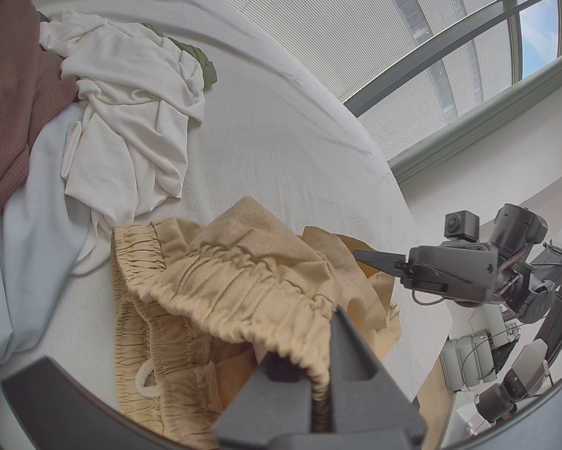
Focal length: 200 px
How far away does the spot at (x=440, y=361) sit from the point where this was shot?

152.1cm

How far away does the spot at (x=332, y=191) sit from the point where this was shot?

43.2cm

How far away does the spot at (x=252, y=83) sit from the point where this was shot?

38.5cm

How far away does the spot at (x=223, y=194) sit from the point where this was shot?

23.9cm

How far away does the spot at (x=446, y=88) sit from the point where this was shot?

96.2cm

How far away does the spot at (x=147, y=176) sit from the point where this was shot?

16.5cm

